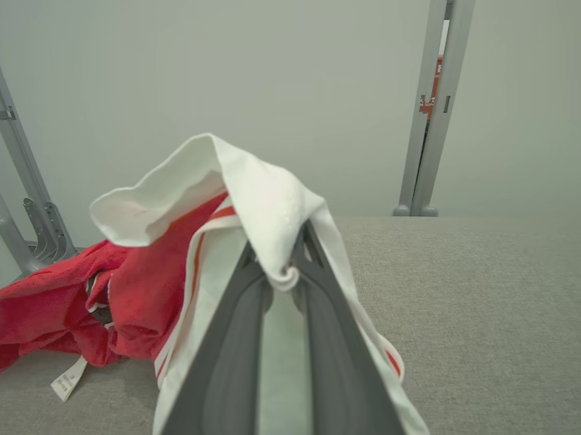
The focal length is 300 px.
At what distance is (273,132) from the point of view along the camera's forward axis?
673mm

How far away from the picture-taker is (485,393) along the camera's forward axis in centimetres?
21.7

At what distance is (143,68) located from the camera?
2.022 feet

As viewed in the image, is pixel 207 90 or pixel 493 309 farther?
pixel 207 90

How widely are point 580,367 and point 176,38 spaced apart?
76.2 cm

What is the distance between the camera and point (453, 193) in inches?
28.39

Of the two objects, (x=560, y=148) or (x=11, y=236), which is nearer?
(x=560, y=148)

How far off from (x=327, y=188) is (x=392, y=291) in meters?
0.453

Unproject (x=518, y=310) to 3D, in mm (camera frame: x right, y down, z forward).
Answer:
(209, 86, 278)

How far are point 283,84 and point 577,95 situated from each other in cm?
59.8

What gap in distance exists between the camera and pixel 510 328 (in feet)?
0.857

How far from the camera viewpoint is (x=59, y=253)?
34.75 inches

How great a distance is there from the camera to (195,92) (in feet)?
2.093

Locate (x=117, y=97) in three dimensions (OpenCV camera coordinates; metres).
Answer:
(-0.405, -0.281, 0.651)

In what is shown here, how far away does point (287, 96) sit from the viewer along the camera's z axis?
63.2 cm

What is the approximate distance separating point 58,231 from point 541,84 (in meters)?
1.283

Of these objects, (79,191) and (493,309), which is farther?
(79,191)

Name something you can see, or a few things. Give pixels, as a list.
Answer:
- white cloth (256, 200)
